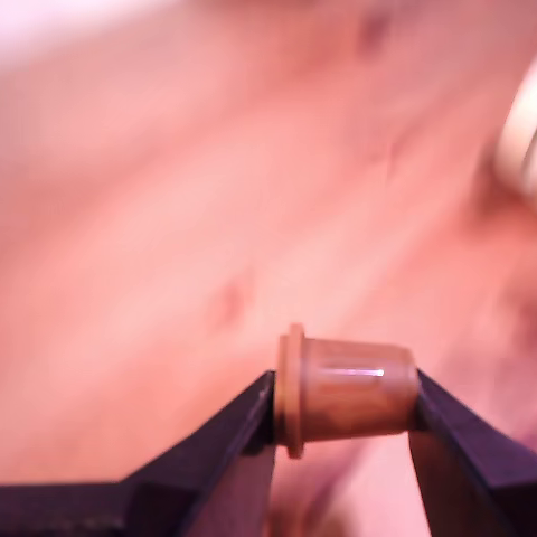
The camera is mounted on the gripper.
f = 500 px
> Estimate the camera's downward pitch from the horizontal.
approximately 48 deg
